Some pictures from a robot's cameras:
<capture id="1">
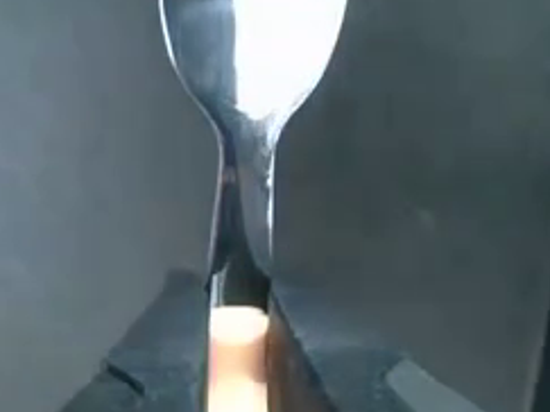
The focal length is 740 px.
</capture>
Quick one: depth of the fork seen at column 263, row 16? approximately 10.6 centimetres
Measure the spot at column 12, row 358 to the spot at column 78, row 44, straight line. approximately 8.0 centimetres
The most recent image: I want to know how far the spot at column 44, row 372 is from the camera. approximately 17.7 centimetres
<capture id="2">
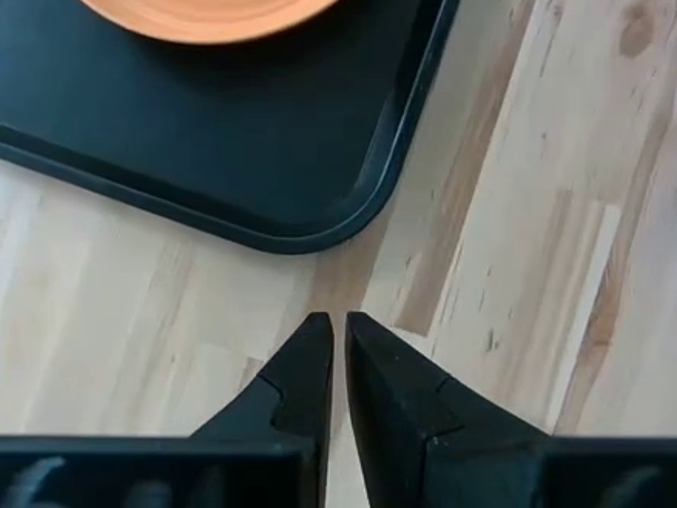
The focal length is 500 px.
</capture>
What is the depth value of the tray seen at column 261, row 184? approximately 31.6 centimetres
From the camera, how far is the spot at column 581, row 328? approximately 31.4 centimetres
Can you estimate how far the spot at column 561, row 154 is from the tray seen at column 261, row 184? approximately 18.9 centimetres
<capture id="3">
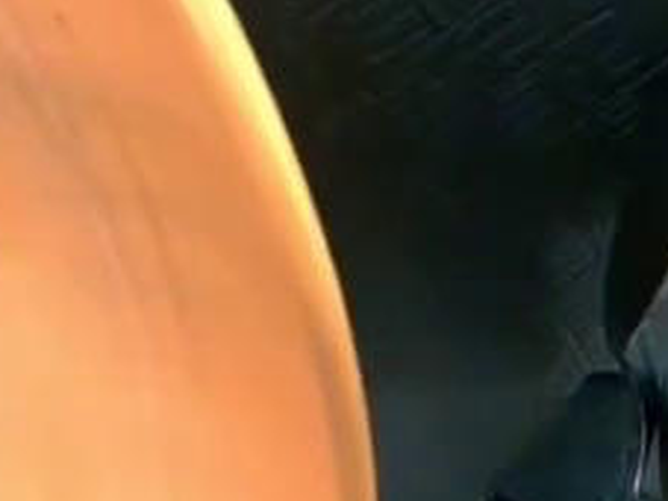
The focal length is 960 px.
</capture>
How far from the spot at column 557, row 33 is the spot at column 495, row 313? approximately 3.4 centimetres
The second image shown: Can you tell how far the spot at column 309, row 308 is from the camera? approximately 31.3 centimetres
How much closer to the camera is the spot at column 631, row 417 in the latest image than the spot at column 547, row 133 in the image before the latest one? 23.4 centimetres
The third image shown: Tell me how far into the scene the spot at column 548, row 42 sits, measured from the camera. approximately 9.5 centimetres
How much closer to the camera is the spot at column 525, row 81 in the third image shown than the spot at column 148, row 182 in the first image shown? 6.8 centimetres
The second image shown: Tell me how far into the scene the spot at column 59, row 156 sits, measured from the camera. approximately 30.6 centimetres
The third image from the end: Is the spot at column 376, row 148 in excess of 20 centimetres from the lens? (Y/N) N
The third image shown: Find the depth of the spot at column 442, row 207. approximately 10.4 centimetres
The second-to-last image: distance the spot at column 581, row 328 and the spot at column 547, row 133 approximately 12.1 centimetres
